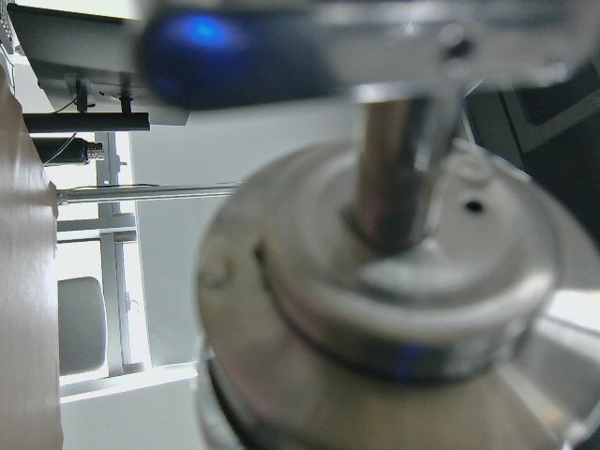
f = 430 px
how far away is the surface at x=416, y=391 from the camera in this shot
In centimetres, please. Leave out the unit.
10.6
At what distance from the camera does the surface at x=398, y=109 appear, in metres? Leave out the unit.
0.095
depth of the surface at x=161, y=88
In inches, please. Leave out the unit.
2.7
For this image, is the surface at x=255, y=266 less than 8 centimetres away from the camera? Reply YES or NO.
NO.
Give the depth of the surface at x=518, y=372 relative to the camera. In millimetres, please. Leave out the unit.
108
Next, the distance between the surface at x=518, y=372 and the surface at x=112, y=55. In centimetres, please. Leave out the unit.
84.5
